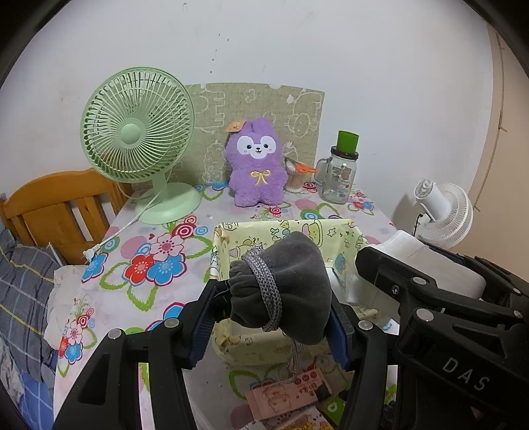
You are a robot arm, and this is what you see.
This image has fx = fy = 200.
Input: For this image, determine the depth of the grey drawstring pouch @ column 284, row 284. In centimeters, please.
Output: Roughly 8.9 cm.
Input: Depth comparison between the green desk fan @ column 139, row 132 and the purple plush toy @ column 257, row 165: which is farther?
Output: The purple plush toy.
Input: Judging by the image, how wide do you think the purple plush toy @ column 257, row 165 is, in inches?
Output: Roughly 5.2 in.
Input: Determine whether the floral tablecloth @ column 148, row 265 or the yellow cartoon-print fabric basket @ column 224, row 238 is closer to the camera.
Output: The yellow cartoon-print fabric basket.
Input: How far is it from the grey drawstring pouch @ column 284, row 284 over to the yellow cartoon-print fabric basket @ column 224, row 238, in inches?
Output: Roughly 6.9 in.
